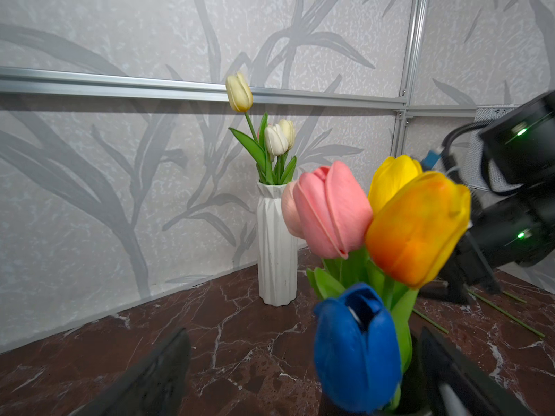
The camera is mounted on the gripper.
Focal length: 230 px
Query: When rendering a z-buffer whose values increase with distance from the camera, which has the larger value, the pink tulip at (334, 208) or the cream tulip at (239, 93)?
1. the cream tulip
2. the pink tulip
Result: 1.
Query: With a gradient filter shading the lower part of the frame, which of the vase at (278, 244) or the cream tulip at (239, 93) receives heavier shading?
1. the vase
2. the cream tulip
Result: 1.
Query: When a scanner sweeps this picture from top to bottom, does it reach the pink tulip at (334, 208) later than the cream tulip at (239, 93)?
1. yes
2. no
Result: 1.
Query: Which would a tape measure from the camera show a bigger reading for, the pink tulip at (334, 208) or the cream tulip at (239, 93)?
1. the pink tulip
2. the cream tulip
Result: 2.
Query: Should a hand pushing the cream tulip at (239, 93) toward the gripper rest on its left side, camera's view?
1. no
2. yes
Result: 2.
